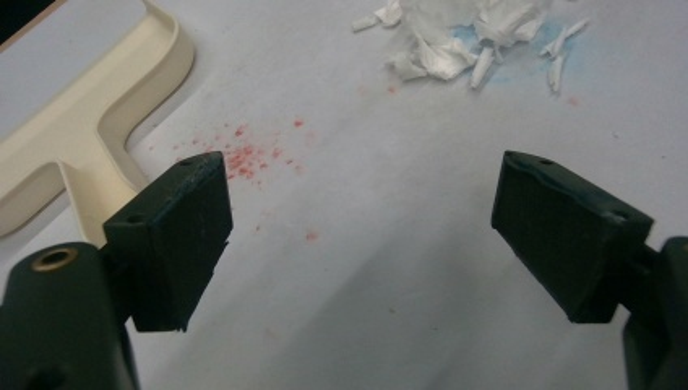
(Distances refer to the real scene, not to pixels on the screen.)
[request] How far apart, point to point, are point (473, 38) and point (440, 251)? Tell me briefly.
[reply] 3.9 in or so.
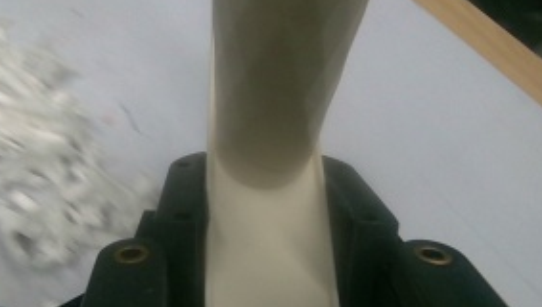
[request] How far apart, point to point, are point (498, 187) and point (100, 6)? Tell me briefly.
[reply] 11.8 in or so.
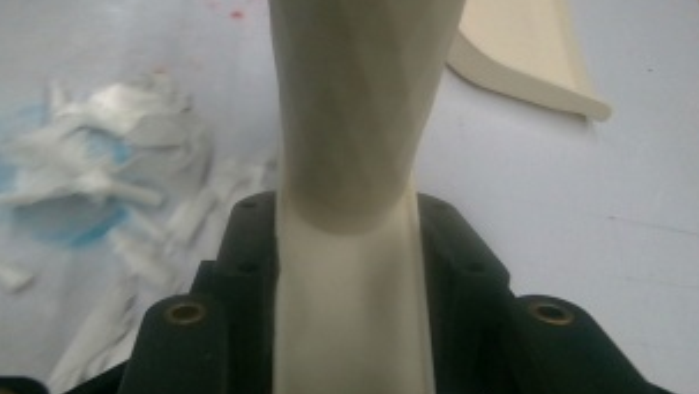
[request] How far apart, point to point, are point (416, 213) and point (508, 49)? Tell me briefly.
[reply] 7.8 in or so.
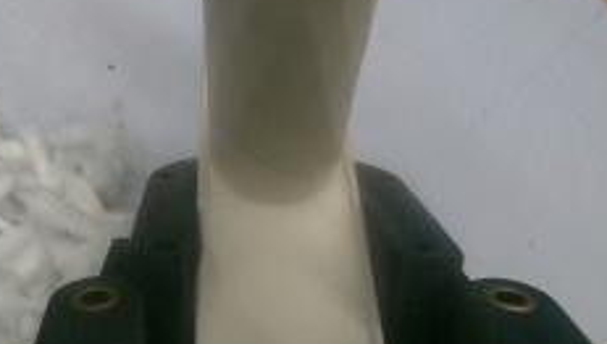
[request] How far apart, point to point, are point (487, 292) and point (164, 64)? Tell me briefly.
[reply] 6.8 in or so.
